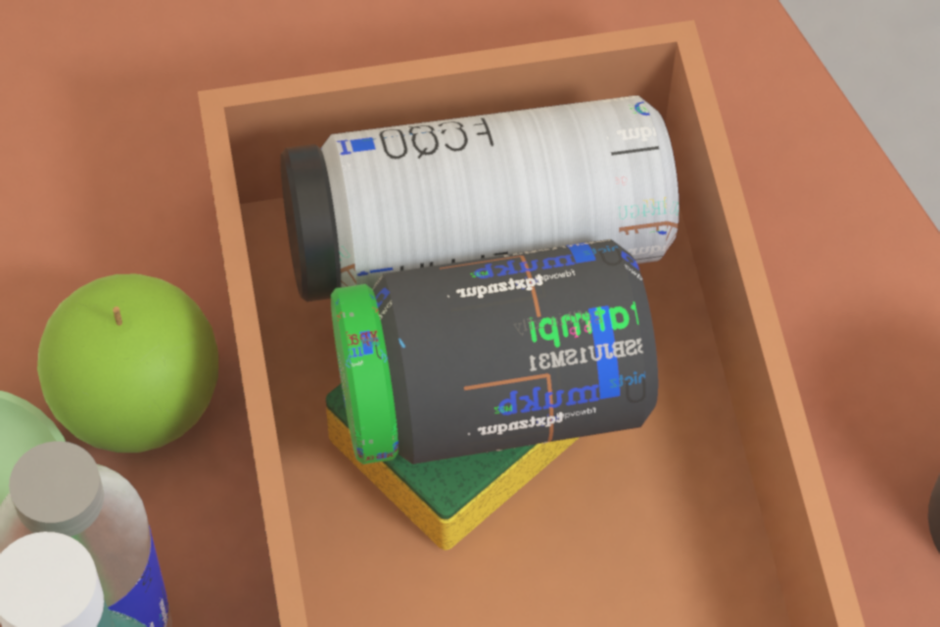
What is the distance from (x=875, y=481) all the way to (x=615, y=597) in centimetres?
11.6

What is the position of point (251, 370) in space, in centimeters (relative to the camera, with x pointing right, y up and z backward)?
(-8.0, -2.1, -89.1)

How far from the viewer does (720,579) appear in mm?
930

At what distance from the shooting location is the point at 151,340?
91.1 centimetres

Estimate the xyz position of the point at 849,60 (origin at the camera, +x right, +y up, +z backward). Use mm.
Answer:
(287, 191, -1832)

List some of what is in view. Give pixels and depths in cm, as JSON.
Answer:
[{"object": "bottle", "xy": [92, 518], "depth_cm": 81.2}]

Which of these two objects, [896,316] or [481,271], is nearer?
[481,271]

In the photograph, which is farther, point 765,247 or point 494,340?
point 765,247

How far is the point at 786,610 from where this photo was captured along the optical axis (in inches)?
36.40

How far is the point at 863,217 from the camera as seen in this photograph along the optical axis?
1015 millimetres

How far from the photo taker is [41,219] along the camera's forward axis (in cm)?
100.9

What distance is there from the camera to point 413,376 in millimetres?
859

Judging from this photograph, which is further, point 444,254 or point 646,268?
point 646,268

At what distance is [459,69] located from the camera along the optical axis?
95.8cm

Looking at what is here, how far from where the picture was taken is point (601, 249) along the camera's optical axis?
88.6cm

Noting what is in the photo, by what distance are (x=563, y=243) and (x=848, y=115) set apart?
0.621 ft

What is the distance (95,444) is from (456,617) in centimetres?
15.3

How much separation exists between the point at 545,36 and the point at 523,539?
0.790 ft
